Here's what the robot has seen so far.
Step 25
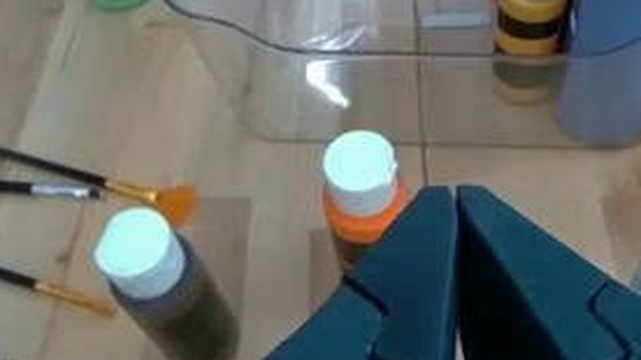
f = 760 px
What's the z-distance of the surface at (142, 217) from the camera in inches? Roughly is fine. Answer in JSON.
{"estimate_in": 11}
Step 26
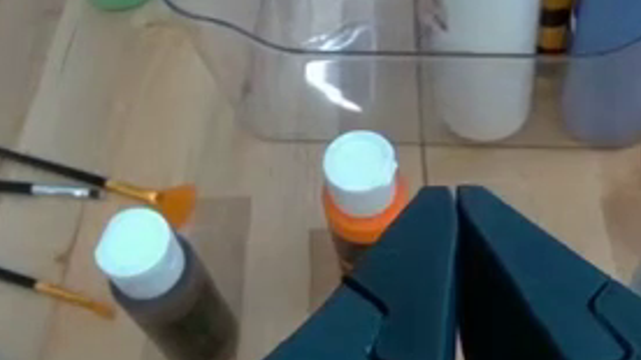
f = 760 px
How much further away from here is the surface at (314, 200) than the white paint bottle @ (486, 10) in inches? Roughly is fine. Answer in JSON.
{"estimate_in": 3}
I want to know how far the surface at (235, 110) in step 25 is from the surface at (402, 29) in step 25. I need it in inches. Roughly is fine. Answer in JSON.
{"estimate_in": 4}
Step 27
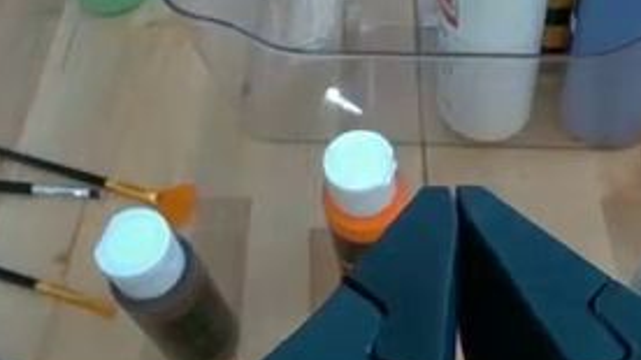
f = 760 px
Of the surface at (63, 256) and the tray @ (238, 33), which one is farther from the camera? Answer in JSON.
{"estimate": "surface at (63, 256)"}
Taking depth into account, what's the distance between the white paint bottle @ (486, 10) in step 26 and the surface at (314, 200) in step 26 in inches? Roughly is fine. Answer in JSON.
{"estimate_in": 5}
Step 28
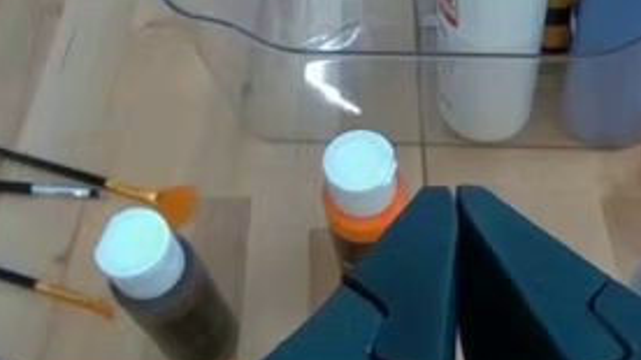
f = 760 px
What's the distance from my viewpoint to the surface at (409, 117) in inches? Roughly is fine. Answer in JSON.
{"estimate_in": 15}
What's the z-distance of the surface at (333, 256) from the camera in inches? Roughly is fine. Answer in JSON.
{"estimate_in": 15}
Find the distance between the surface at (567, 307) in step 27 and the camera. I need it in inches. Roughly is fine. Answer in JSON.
{"estimate_in": 3}
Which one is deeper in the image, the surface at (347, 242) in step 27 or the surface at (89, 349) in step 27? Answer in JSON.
{"estimate": "surface at (89, 349) in step 27"}
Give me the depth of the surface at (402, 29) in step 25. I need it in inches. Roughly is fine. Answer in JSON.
{"estimate_in": 17}
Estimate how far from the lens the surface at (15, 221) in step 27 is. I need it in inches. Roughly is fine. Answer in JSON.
{"estimate_in": 16}
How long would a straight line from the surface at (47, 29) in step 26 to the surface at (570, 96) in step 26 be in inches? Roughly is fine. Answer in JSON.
{"estimate_in": 13}
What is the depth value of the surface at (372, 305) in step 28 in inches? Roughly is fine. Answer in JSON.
{"estimate_in": 3}
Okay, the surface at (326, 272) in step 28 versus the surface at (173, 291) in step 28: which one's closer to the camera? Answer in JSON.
{"estimate": "surface at (173, 291) in step 28"}
